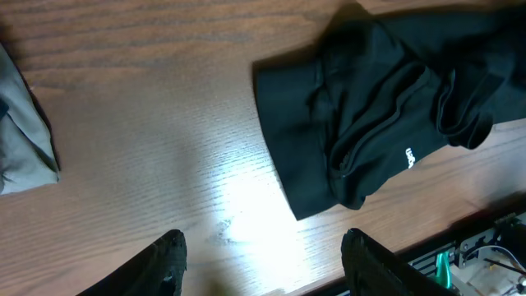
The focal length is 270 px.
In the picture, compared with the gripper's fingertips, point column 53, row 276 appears lower.
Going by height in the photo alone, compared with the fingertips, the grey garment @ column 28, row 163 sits higher.
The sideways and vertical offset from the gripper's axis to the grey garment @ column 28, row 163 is 20.6 centimeters to the left and 4.1 centimeters down.
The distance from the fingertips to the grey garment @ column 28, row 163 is 24.7 centimeters.
